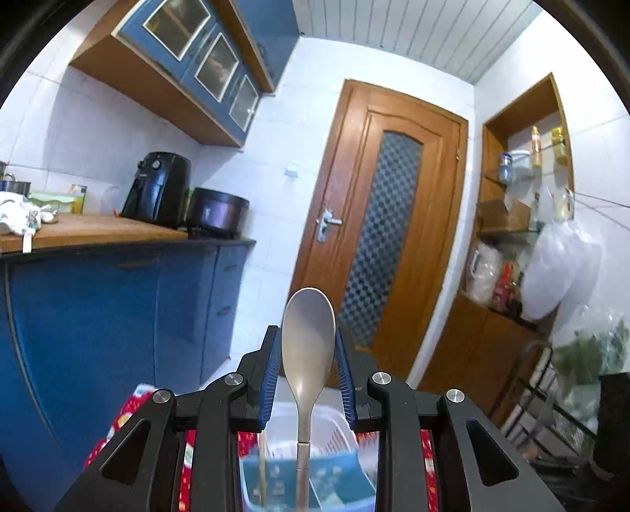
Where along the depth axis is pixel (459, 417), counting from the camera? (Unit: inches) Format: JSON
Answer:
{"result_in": 2.1}
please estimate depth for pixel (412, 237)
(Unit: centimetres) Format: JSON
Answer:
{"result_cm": 128.4}
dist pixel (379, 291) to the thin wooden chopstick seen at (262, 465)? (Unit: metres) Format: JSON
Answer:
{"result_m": 1.257}
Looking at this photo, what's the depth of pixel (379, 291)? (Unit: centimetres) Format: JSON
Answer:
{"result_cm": 133.7}
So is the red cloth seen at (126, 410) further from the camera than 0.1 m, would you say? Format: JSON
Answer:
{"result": true}
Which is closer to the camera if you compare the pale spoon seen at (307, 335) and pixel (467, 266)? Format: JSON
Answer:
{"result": "pale spoon seen at (307, 335)"}
